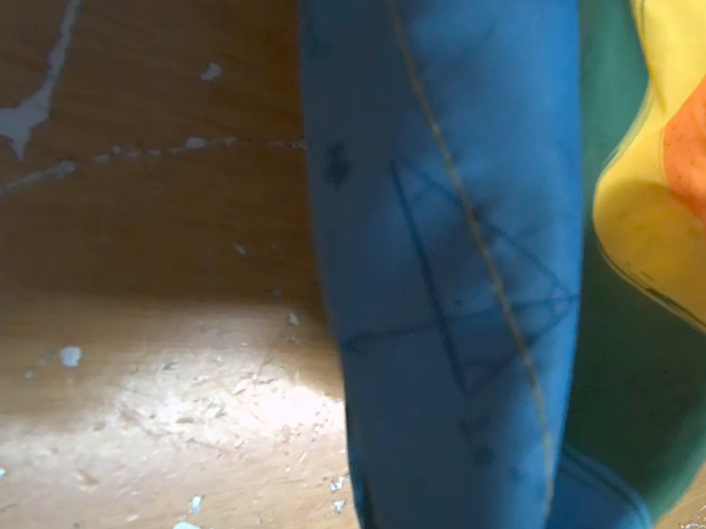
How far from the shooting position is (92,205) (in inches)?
4.61

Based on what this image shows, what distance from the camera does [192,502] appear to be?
0.141 metres

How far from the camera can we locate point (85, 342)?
123 millimetres

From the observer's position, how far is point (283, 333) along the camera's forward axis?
0.461 feet

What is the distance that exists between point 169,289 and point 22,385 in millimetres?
33

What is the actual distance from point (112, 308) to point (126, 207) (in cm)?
2.2

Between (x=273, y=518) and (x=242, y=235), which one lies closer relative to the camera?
(x=242, y=235)

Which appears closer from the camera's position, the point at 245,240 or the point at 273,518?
the point at 245,240

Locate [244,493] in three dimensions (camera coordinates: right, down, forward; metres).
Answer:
(-0.030, 0.064, 0.147)

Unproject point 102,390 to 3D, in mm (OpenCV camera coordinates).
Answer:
(-56, 28, 126)

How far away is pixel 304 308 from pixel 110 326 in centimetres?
4.5

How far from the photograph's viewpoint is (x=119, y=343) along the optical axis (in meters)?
0.125

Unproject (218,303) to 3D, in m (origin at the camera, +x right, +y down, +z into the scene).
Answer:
(-0.032, 0.010, 0.132)

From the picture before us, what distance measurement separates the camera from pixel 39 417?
122 millimetres

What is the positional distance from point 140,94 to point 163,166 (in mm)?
14

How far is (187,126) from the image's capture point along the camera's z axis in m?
0.120

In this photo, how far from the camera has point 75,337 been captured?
0.398 feet

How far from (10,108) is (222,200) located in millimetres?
39

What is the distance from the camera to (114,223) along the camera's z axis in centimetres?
11.9

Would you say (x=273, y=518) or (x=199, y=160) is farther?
(x=273, y=518)
